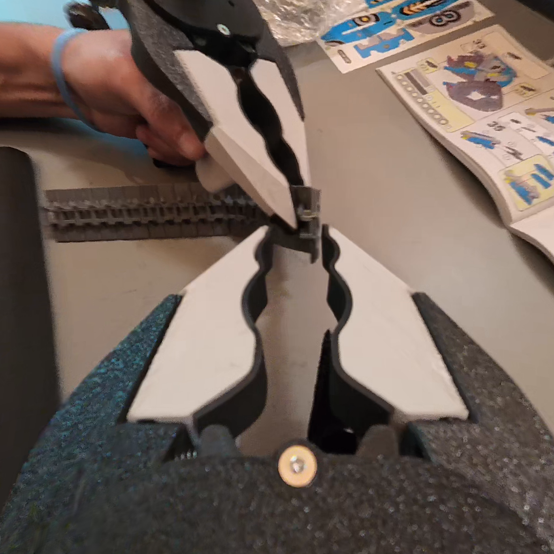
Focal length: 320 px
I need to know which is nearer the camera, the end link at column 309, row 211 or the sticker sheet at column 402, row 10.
The end link
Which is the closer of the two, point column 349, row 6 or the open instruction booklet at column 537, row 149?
The open instruction booklet at column 537, row 149
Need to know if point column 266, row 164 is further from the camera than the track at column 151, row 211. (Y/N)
N
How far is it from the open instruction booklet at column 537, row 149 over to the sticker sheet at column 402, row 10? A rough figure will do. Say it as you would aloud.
Twenty-one centimetres
